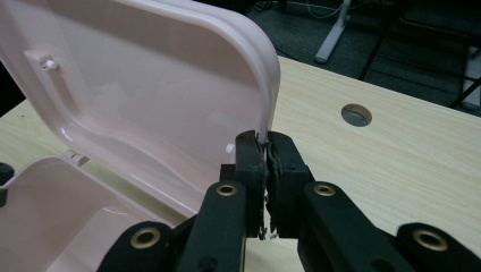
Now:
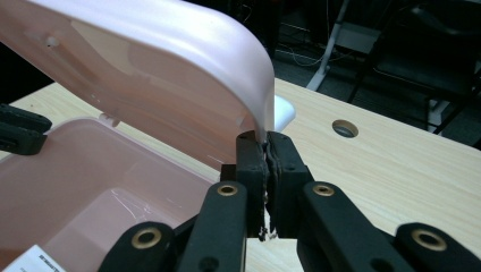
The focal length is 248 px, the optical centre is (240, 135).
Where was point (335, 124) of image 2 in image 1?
[345, 108]
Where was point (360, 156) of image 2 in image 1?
[372, 150]
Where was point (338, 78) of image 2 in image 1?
[360, 29]
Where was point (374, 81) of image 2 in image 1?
[403, 28]
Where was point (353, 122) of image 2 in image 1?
[367, 106]
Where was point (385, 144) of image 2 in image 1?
[403, 132]
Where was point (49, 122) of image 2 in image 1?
[11, 170]
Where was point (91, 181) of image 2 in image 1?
[80, 206]
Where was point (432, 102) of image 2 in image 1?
[472, 49]
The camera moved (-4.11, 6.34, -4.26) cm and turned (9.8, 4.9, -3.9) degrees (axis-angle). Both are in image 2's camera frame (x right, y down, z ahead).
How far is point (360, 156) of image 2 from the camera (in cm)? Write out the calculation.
Same point in image 1: (372, 150)
Lens distortion: small
With the camera's turn undone = (372, 150) rotated by (-9.8, -4.9, 3.9) degrees = (346, 200)
Shift in y = 200 - 156 = 44 px
Pixels from centre = 200 - 135 = 65 px
Depth = (focal length * move down - pixels from centre * move ahead) / shift = (248 * 6.34 - 65 * (-4.26)) / 44 = (1572.32 - (-276.9)) / 44 = 1849.22 / 44 = 42.0 cm
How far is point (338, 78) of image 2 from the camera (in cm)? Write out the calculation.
Same point in image 1: (360, 29)
Lens distortion: small
With the camera's turn undone = (360, 29) rotated by (-9.8, -4.9, 3.9) degrees = (334, 86)
Shift in y = 86 - 78 = 8 px, too small to triangulate
Estimated depth ≈ 177.6 cm
